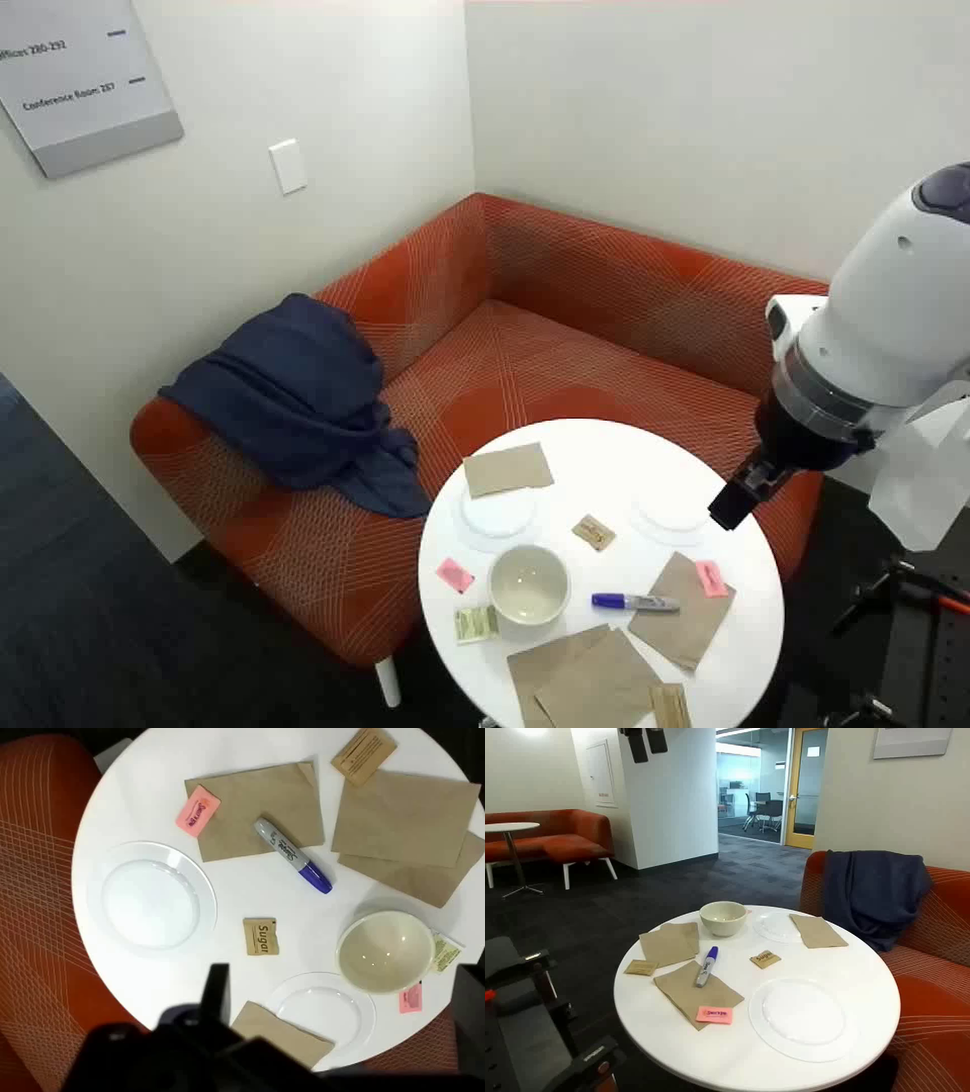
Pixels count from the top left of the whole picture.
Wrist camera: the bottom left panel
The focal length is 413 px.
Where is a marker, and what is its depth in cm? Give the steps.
Pixel: (293, 854)
Opposite edges: (257, 820), (329, 891)
Size in pixels = sqrt((329 - 257)**2 + (891 - 820)**2) = 101 px
Actual size ~ 13.7 cm
Distance from the camera = focal length * actual size / size in pixels = 413 * 13.7 / 101 = 56.0 cm
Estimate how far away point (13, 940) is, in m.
0.97
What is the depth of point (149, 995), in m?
0.69
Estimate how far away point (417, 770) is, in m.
0.50
